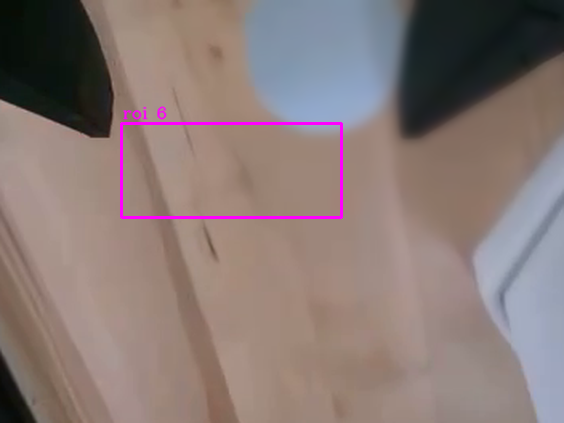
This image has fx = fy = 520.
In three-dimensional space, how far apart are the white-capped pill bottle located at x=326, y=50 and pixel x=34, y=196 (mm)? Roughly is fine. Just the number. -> 139
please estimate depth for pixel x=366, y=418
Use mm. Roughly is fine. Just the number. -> 225
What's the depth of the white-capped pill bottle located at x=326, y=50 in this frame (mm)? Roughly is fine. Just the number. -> 106
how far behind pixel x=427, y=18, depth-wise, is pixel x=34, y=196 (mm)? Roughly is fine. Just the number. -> 110
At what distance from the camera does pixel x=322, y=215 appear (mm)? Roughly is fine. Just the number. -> 192
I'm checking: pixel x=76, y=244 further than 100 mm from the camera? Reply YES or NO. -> YES
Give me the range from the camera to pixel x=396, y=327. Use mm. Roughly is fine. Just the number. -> 208
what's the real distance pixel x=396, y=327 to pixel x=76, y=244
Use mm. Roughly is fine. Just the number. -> 130
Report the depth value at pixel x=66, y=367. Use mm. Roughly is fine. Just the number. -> 225
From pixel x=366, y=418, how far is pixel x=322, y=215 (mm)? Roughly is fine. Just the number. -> 97
